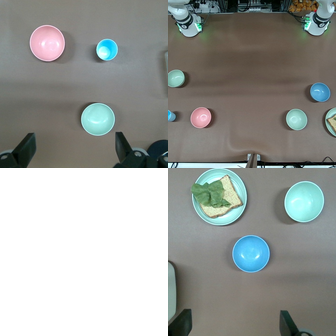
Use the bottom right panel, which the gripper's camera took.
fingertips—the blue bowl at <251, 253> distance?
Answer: Approx. 17.0 in
